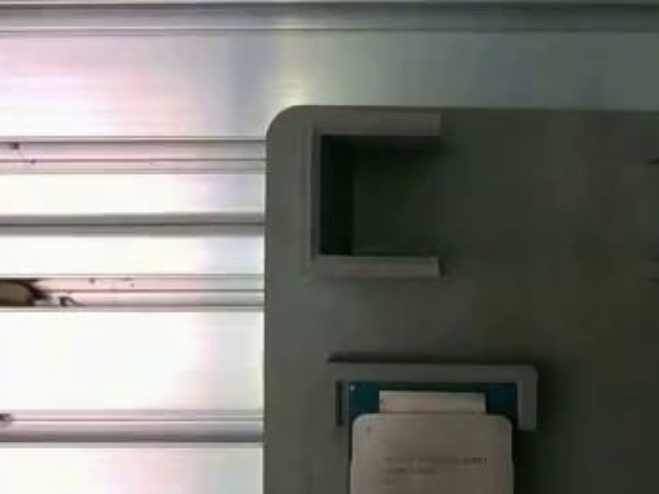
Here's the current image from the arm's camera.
* **the cpu at (430, 481)–the surface at (184, 23) distance (cm):** 14.6
* **lens-to-cpu at (430, 481) distance (cm):** 19.6
* **camera range to the surface at (35, 92) (cm):** 22.8
